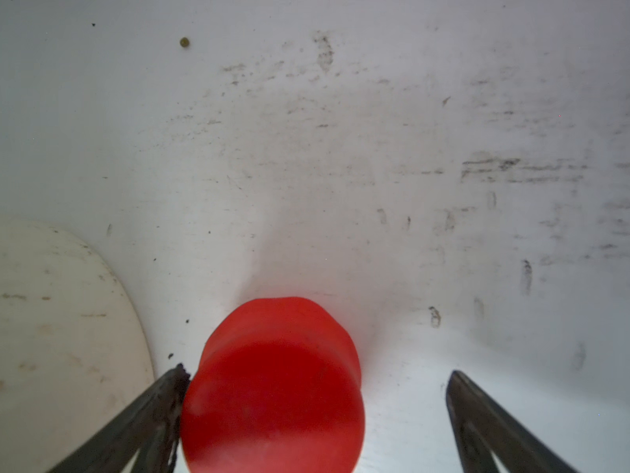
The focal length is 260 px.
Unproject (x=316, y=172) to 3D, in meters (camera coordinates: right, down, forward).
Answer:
(0.001, -0.030, 0.131)

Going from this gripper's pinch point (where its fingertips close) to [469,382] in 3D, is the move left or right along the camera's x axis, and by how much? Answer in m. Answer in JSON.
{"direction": "right", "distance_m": 0.050}

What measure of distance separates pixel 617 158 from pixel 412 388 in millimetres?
120

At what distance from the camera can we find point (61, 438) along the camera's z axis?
100 mm

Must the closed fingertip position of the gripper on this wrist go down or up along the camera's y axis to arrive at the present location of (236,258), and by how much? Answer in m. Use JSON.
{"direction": "up", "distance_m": 0.039}

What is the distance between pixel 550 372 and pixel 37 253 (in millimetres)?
233

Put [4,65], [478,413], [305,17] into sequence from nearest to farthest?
[478,413] < [305,17] < [4,65]

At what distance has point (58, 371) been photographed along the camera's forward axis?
0.105m

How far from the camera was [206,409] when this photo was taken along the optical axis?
0.274 ft

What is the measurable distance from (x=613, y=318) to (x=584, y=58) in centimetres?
9.8

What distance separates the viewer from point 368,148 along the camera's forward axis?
0.126 meters

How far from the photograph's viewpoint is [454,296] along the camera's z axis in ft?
0.379

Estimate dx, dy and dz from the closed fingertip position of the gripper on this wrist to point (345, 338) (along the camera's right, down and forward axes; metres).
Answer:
(0.014, -0.007, 0.025)

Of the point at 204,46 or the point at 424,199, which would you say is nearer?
the point at 424,199

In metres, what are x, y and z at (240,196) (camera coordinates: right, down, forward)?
(-0.039, -0.020, 0.140)

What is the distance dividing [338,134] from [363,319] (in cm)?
8.4

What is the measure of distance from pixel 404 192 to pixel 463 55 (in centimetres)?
6.3

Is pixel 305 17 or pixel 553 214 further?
pixel 305 17

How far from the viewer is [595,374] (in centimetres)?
10.3

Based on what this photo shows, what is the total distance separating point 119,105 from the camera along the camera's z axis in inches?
6.33

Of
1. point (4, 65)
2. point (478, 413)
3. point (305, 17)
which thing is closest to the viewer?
point (478, 413)

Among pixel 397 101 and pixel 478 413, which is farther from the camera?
pixel 397 101

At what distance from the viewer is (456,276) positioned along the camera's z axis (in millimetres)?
116

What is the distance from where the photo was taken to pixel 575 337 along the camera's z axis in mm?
105

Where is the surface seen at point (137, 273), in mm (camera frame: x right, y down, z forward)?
(-103, 20, 153)

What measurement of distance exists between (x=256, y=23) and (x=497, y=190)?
0.144 meters

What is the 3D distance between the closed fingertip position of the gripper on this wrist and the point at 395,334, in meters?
0.045
